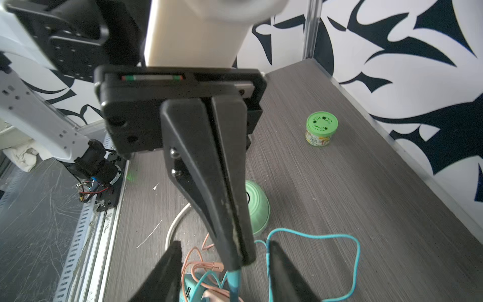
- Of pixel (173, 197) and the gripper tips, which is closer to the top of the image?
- pixel (173, 197)
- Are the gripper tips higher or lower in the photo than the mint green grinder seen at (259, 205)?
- lower
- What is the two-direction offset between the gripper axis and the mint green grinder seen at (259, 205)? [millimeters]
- right 42 mm, then down 111 mm
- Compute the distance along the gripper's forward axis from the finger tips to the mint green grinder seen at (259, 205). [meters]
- 0.151 m
